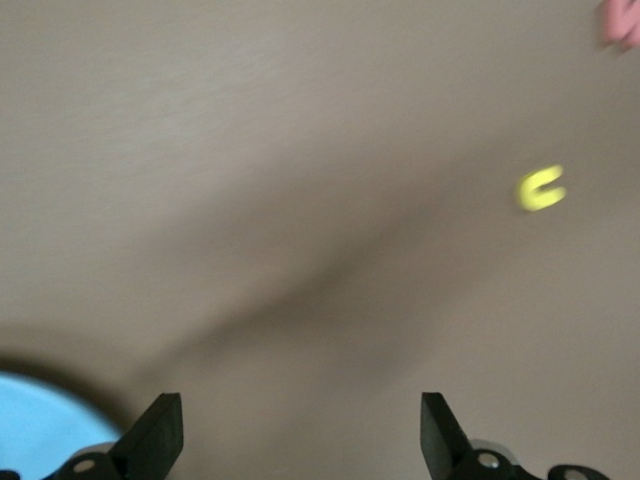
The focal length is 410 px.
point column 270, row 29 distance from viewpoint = 219 mm.
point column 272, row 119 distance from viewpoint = 228 mm.
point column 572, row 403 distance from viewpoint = 297 mm.
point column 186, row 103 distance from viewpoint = 220 mm.
